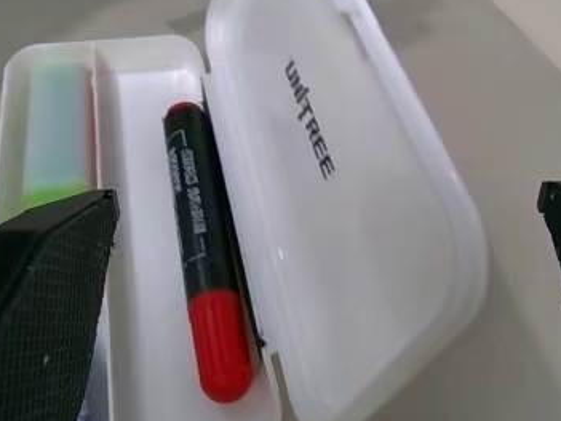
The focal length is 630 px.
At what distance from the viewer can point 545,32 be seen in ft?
1.180

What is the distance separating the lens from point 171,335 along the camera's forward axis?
0.721 ft

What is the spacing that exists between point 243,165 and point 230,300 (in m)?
0.052

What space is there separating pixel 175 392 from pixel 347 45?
0.395 feet

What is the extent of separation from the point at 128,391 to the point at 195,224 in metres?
0.059

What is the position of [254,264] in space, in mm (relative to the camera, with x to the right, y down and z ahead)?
(-8, 18, 214)

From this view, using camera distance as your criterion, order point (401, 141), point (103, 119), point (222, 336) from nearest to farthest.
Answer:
point (401, 141) → point (222, 336) → point (103, 119)

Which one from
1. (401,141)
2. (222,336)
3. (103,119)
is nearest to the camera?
(401,141)

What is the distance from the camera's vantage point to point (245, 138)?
23.9 centimetres

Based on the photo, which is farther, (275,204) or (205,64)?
(205,64)

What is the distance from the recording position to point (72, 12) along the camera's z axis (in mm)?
326

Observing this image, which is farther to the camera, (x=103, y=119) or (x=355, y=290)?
(x=103, y=119)

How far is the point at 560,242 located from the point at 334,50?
0.096 m

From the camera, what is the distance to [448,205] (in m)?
0.126

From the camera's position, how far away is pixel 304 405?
6.96 inches

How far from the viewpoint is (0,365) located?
0.062 metres

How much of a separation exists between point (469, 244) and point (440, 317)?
1.6cm

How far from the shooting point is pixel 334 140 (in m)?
0.176

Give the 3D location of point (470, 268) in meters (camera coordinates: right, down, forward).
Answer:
(0.037, 0.011, 0.122)

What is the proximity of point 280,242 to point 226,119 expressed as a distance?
66 mm

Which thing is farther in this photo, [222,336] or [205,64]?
[205,64]

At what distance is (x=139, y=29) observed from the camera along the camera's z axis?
32.1 centimetres

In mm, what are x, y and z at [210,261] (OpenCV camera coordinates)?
(-24, 17, 215)
